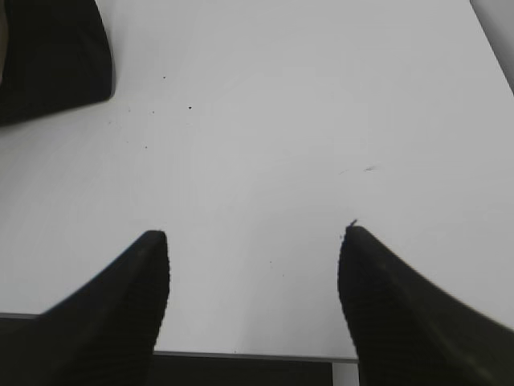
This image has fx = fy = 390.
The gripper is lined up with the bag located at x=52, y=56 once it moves 22.3 cm left and 1.2 cm up.
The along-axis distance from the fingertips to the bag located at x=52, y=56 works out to 37.6 cm.
